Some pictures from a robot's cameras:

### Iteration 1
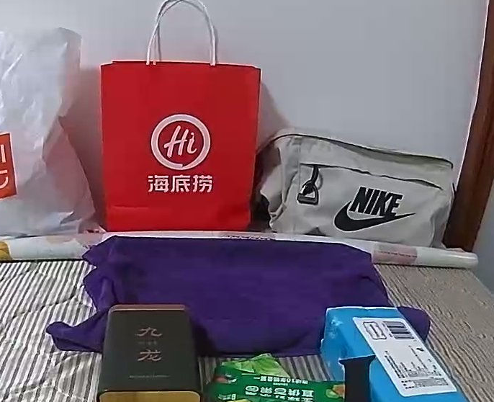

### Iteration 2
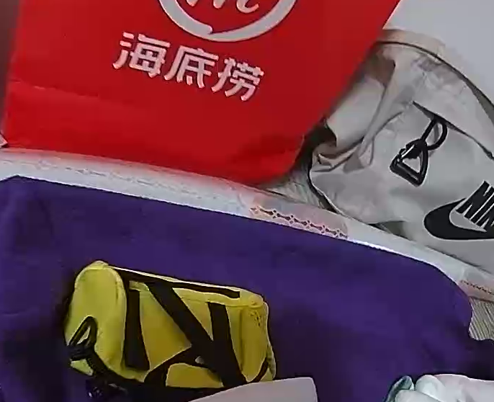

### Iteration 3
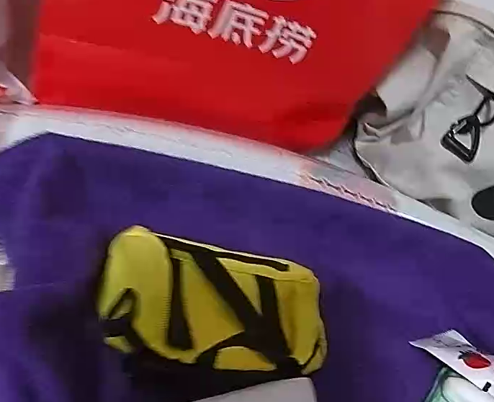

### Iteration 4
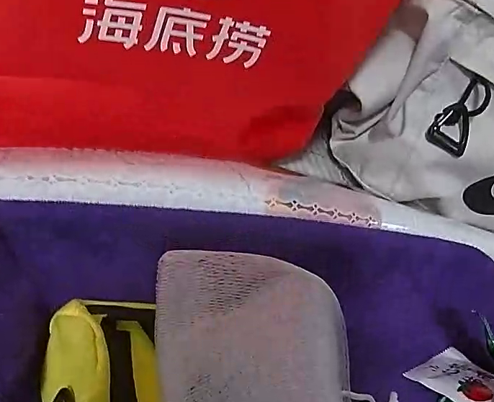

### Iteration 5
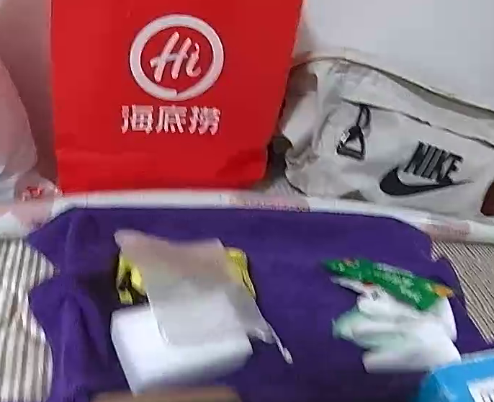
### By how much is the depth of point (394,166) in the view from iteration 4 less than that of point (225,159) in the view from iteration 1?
35.6 cm.

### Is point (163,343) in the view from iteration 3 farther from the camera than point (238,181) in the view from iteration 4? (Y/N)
N.

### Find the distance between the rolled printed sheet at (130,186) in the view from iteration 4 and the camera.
20.2 cm.

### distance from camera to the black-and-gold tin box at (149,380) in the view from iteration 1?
30.1 cm.

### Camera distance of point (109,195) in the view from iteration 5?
39.7 cm.

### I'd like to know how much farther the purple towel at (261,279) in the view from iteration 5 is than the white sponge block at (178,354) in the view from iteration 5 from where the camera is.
13.1 cm.

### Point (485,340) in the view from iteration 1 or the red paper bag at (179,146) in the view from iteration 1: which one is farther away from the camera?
The red paper bag at (179,146) in the view from iteration 1.

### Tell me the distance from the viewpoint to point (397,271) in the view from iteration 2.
33.8 cm.

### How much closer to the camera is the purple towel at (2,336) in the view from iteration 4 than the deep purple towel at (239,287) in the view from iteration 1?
43.3 cm.

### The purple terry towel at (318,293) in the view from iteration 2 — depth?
30.0 cm.

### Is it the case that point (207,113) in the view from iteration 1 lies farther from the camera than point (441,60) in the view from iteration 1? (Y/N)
N.

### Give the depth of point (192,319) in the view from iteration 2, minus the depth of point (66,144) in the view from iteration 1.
-40.0 cm.

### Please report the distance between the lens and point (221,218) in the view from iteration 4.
21.2 cm.

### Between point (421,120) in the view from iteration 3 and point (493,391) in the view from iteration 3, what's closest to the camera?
Point (493,391) in the view from iteration 3.

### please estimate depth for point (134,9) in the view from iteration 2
24.8 cm.

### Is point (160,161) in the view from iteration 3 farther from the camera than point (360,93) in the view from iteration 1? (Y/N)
N.

